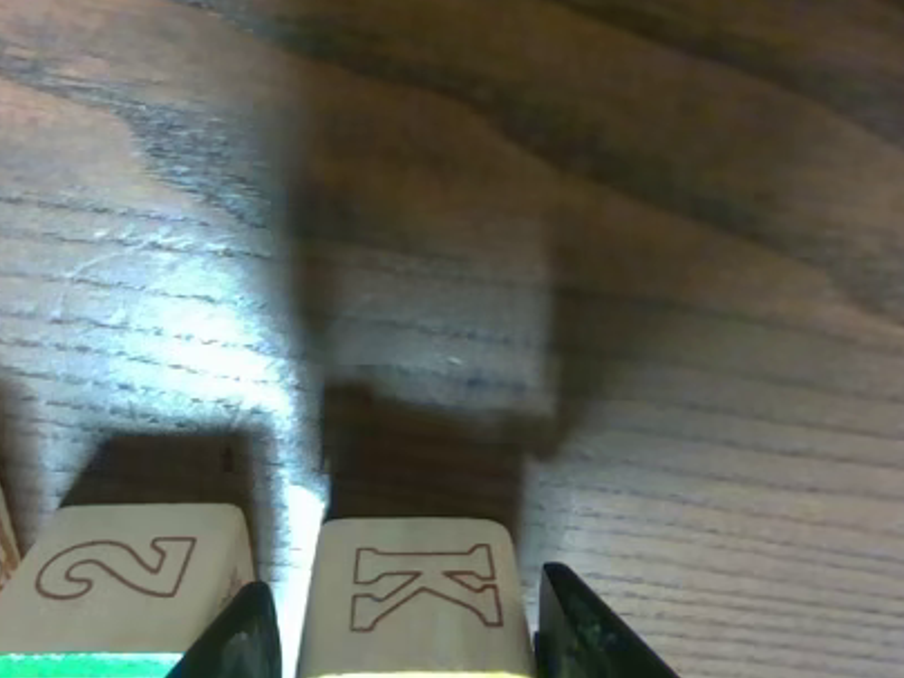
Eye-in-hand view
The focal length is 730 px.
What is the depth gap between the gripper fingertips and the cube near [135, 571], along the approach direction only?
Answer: 0.6 centimetres.
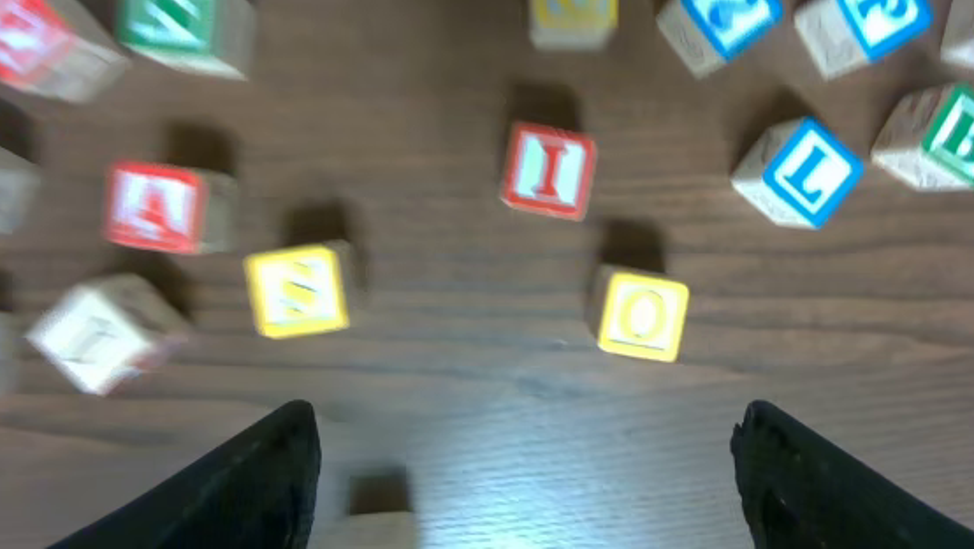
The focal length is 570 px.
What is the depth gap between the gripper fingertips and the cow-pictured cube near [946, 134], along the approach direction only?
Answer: 14.0 centimetres.
